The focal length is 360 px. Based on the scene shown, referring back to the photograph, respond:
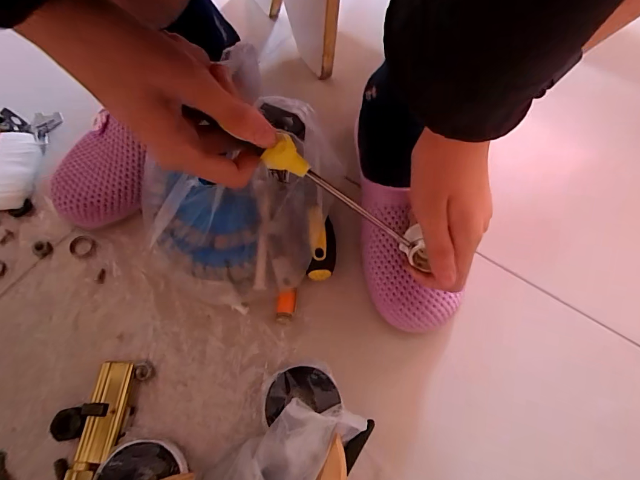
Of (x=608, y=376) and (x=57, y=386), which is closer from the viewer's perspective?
(x=57, y=386)

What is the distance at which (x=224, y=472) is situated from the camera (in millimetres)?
232

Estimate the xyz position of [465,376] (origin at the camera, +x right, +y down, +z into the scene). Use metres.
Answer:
(0.126, 0.119, 0.314)

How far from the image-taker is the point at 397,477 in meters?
0.271

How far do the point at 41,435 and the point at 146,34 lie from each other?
0.292m

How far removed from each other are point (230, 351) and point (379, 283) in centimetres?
13.9

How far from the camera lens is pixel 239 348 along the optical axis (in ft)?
0.991

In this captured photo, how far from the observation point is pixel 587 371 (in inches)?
12.97

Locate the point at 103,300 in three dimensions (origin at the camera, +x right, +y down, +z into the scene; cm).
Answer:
(-18.9, 5.4, 31.0)

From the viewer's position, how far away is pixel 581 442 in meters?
0.304

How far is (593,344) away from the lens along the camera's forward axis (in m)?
0.338

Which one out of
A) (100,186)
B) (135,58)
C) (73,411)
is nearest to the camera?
(135,58)

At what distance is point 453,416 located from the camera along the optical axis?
0.299m

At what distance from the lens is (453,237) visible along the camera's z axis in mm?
261

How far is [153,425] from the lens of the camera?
0.275 metres

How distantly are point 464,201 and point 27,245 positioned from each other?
1.250 ft

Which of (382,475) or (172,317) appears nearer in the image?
(382,475)

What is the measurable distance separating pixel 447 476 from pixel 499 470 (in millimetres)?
45

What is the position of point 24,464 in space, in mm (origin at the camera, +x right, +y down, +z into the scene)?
(-217, 165, 256)

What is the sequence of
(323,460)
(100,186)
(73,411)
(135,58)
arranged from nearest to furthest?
(135,58), (323,460), (73,411), (100,186)

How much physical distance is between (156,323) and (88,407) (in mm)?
76

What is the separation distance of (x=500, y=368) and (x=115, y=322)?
13.25 inches

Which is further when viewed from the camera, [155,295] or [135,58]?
[155,295]
